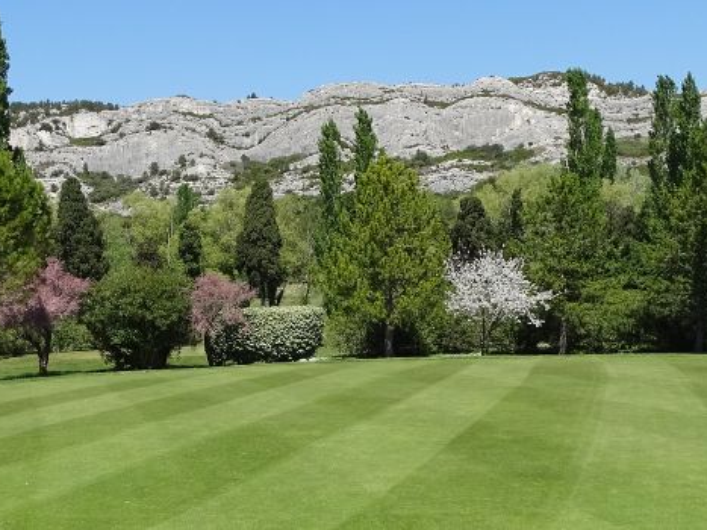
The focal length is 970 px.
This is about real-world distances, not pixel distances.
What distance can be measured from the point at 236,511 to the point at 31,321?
144ft

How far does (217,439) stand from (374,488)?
3.97 meters

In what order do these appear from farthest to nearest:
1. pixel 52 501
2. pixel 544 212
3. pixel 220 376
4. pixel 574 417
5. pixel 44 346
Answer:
1. pixel 544 212
2. pixel 44 346
3. pixel 220 376
4. pixel 574 417
5. pixel 52 501

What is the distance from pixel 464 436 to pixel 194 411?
5698mm

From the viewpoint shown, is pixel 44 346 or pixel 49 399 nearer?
pixel 49 399

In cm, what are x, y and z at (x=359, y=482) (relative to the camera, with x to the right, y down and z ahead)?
(5, 254, 1145)

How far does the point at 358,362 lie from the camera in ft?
108

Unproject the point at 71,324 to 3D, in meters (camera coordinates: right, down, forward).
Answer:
(-21.02, 4.48, 70.46)

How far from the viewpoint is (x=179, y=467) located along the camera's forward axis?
12.3m

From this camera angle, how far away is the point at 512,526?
950cm

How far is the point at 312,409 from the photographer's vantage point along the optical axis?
17.8 metres

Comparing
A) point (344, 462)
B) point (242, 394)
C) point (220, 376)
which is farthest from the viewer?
point (220, 376)

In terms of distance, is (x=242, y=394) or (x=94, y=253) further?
(x=94, y=253)

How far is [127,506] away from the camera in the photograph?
1024cm

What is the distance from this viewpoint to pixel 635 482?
1146 centimetres

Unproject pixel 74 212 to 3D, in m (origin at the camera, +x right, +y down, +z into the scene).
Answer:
(-22.50, -4.22, 76.25)

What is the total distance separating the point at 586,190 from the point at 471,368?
34.9m

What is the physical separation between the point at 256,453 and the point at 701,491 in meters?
5.50

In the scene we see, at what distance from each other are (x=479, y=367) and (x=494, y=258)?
35805 millimetres

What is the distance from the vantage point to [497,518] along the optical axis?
9761mm

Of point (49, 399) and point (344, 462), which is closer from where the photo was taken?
point (344, 462)

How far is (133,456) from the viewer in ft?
42.7

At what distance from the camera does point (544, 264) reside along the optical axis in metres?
58.9
